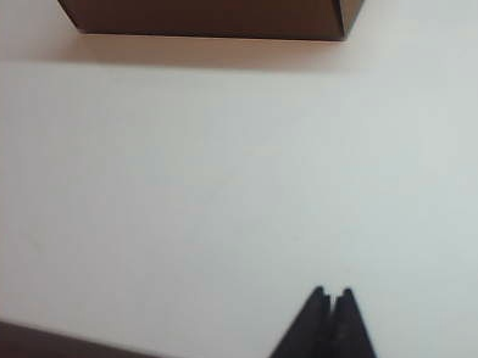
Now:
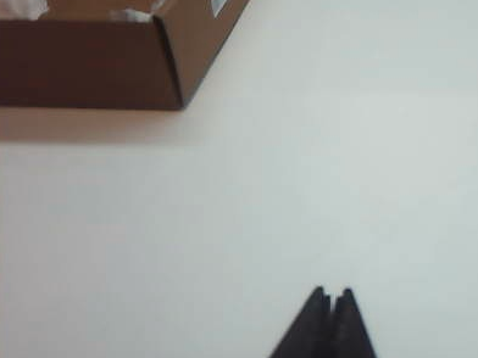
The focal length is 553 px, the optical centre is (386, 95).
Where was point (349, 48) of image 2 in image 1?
out of view
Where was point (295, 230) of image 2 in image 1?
[463, 161]
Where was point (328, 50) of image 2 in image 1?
out of view
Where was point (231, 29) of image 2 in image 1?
out of view
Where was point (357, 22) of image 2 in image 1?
out of view
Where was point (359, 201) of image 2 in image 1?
out of view
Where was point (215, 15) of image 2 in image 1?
out of view
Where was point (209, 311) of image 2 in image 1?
[385, 232]
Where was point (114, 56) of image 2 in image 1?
out of view
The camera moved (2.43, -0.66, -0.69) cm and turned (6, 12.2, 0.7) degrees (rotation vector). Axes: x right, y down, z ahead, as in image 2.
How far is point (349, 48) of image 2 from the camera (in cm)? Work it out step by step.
In image 1: out of view, so can't triangulate
Estimated depth ≈ 38.7 cm
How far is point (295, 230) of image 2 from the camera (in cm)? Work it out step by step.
In image 1: (463, 161)
Lens distortion: small
Corrected for the turn = (463, 161) rotated by (-6, -12.2, -0.7) degrees = (346, 220)
Shift in x = 346 - 295 = 51 px
Pixels from centre = 346 - 386 = -40 px
Depth = (focal length * move right - pixels from centre * move ahead) / shift = (553 * 2.43 - (-40) * (-0.69)) / 51 = (1343.79 - 27.6) / 51 = 1316.19 / 51 = 25.8 cm
